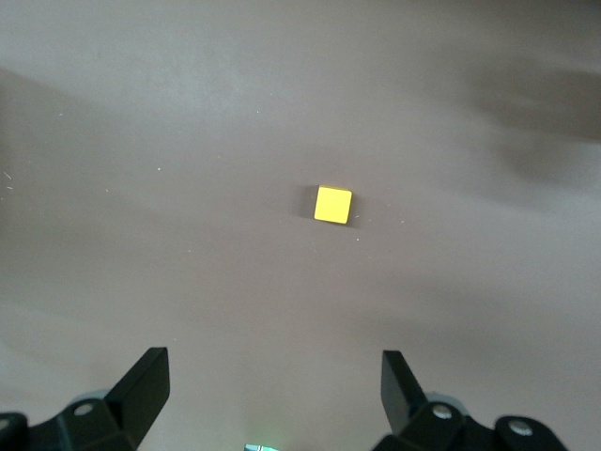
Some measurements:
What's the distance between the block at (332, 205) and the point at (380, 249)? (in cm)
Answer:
approx. 11.4 cm
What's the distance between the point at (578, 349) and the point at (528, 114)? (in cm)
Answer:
approx. 40.2 cm
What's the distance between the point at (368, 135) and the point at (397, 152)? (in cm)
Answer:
approx. 5.3 cm
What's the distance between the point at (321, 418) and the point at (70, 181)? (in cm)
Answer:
approx. 61.8 cm
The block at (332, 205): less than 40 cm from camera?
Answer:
no
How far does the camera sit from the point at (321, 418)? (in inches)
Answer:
approx. 26.4 in
